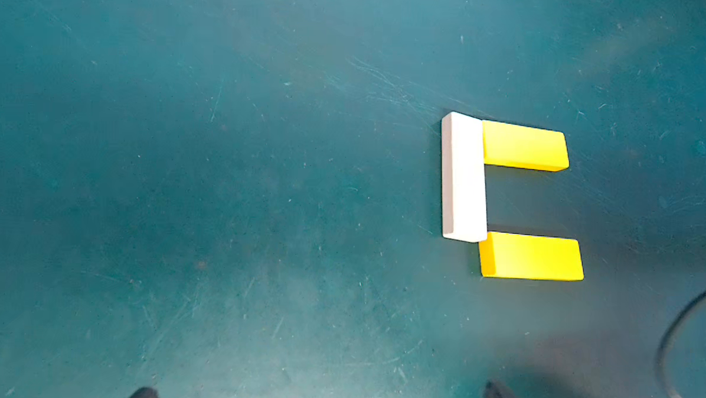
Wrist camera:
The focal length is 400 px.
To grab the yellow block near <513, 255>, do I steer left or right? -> For the yellow block near <513, 255>, it's right.
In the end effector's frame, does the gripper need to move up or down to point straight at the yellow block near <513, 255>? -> It's down in the gripper's frame.
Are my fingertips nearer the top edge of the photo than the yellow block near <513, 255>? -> No.
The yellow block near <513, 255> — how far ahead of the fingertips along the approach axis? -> 6.1 in or so.
